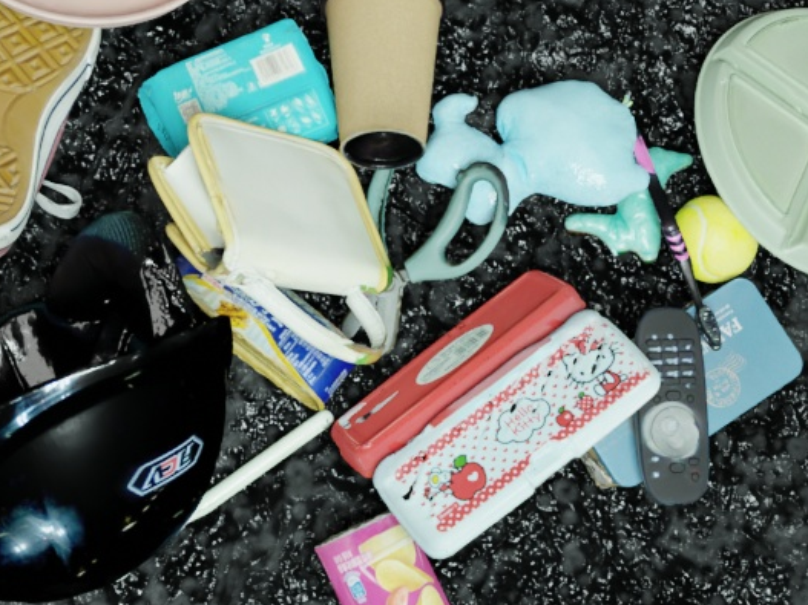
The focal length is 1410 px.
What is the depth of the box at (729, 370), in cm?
102.8
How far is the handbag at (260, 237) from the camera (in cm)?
95.0
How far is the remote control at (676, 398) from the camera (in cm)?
98.0
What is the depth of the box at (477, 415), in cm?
97.1
